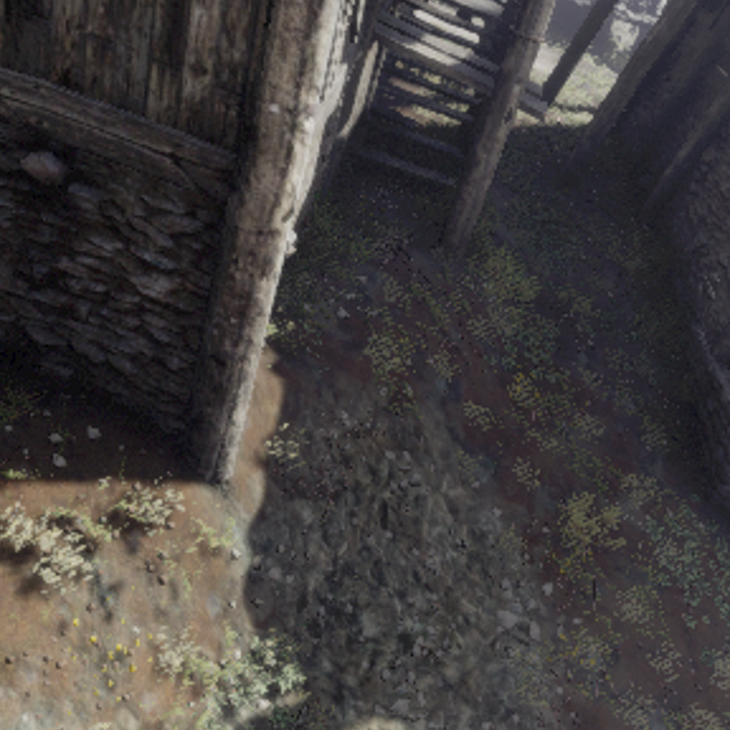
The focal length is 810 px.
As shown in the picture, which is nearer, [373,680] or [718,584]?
[373,680]

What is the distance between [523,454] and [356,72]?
18.6 feet

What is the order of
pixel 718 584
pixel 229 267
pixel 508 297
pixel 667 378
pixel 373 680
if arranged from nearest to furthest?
pixel 229 267, pixel 373 680, pixel 718 584, pixel 508 297, pixel 667 378

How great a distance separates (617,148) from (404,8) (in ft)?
25.4

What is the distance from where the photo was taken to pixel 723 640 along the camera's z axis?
10.2 m

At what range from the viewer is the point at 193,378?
7.45 metres

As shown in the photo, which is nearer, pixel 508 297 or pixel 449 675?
pixel 449 675

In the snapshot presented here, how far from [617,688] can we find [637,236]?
30.3ft

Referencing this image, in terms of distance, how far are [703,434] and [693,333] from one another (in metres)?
2.15

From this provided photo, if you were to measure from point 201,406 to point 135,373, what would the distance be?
0.65m

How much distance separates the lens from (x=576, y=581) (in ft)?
33.2

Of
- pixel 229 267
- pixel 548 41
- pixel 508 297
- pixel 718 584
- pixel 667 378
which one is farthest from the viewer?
pixel 548 41

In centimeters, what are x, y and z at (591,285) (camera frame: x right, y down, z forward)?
(415, -148, 1425)

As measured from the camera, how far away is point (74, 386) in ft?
25.1

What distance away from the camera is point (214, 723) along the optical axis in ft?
24.0

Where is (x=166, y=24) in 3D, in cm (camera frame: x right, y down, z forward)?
(-140, -246, 583)

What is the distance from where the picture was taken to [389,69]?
1384 centimetres

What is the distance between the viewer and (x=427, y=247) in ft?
39.5

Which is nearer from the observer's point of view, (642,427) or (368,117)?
(642,427)

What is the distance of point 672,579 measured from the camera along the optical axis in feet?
34.8

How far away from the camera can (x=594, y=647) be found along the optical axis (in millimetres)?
9347

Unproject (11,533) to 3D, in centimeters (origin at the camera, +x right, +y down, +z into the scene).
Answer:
(-255, 120, 645)

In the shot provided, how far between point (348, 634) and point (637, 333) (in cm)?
782
